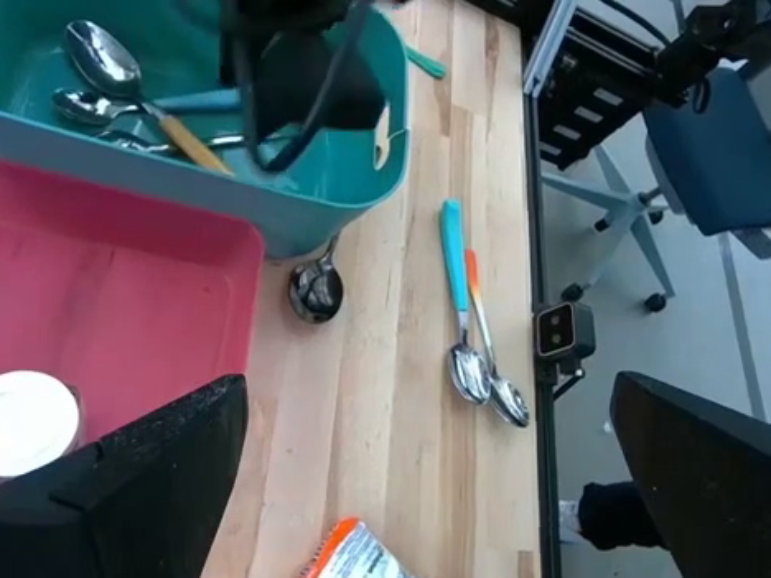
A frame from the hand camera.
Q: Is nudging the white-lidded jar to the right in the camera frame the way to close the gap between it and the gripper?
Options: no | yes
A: yes
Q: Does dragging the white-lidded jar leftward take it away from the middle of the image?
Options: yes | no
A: yes
